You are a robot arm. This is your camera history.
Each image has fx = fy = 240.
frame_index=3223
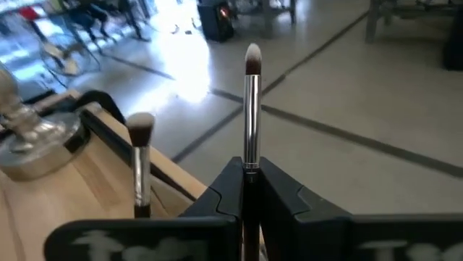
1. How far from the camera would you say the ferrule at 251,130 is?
3.8 inches
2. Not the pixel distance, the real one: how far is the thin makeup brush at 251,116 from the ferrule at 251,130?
0.2 inches
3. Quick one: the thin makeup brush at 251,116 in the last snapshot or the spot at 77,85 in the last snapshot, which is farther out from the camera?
the spot at 77,85 in the last snapshot
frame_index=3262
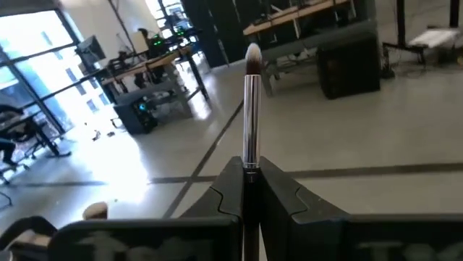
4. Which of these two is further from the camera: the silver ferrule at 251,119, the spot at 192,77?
the spot at 192,77
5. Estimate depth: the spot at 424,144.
54.1 inches
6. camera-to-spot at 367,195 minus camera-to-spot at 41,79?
-113.0 inches
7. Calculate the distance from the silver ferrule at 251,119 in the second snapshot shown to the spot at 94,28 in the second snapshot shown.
181.6 inches
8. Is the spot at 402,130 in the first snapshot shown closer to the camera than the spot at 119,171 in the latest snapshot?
yes
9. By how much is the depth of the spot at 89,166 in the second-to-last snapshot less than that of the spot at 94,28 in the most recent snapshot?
136.2 inches
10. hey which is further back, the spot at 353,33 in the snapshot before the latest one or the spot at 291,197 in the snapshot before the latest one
the spot at 353,33 in the snapshot before the latest one
